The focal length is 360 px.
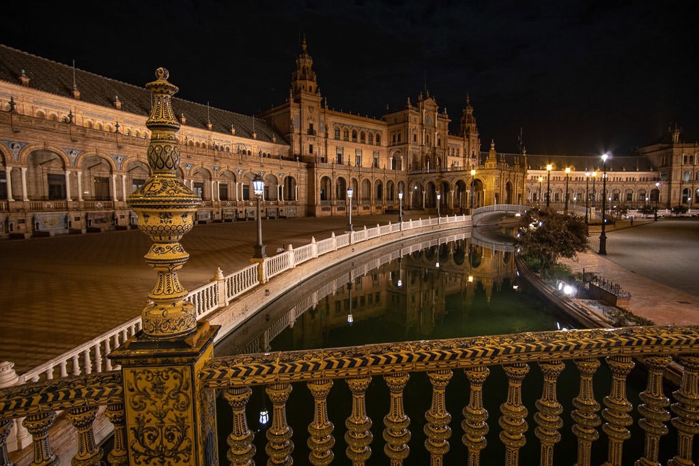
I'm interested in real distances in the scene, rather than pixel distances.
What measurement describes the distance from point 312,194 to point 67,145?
25.4 m

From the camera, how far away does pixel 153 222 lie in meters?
1.91

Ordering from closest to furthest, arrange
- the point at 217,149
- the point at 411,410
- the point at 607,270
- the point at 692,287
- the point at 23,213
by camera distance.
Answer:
the point at 411,410
the point at 692,287
the point at 607,270
the point at 23,213
the point at 217,149

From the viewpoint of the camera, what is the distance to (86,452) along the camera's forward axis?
1898mm

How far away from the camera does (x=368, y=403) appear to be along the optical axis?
23.0ft

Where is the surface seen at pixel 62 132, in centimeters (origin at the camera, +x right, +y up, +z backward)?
(-1768, 622, -2219)

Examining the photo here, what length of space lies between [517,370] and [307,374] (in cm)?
125

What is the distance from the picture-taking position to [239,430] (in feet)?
6.68

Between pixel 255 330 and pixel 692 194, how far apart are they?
8844cm

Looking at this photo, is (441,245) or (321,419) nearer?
(321,419)

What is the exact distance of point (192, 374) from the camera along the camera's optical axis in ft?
6.01

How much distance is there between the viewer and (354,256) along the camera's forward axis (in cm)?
2139

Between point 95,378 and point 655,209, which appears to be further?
point 655,209

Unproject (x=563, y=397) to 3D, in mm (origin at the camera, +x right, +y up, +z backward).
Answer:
(4327, -3326, -7285)

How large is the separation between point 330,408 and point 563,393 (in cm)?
482

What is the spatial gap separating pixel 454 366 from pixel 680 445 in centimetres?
149

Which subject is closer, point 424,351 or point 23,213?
point 424,351

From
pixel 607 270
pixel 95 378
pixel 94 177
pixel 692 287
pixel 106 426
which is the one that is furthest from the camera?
pixel 94 177

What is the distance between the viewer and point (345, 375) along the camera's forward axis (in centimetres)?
201

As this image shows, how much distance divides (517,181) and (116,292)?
183 feet

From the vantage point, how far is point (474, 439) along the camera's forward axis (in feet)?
7.19

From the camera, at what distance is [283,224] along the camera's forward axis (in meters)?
33.7

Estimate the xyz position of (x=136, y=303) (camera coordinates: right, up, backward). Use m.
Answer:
(-5.17, -1.72, -8.73)
